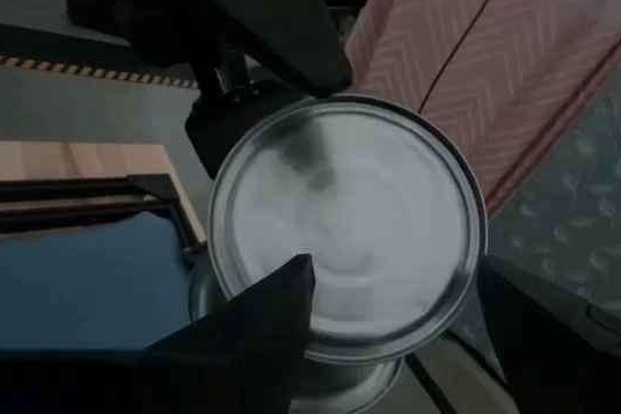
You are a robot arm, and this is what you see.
how far is the silver lid at x=346, y=188 off the gripper centerline, left or right? Give it in cm. -> 1.4 cm left to line up with the silver lid at x=346, y=188.
I need the approach-axis distance from the fingertips to the silver lid at x=346, y=188. Give it in cm. -> 1.7 cm forward.
Per the end effector's camera, does it need to go up or down to point at the silver lid at x=346, y=188? -> The gripper should go up.
